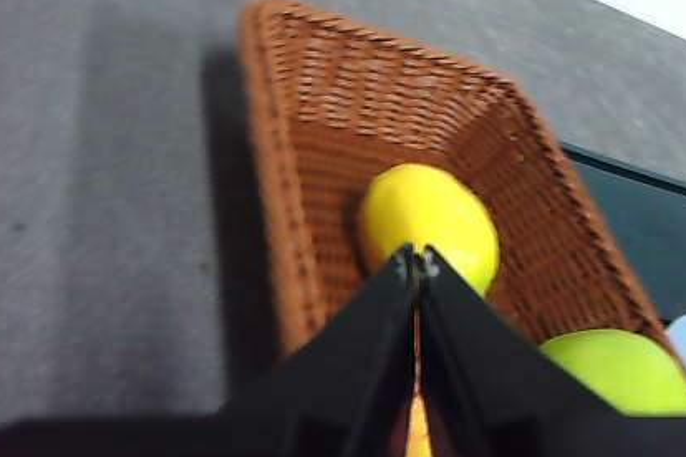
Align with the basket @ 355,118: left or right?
left
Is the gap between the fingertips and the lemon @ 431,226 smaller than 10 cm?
Nope.
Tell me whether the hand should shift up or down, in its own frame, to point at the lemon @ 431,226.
down
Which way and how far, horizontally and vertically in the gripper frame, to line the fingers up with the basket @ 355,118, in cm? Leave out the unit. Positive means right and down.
-3.6, 8.1
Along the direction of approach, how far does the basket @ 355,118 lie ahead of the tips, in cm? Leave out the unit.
29.3
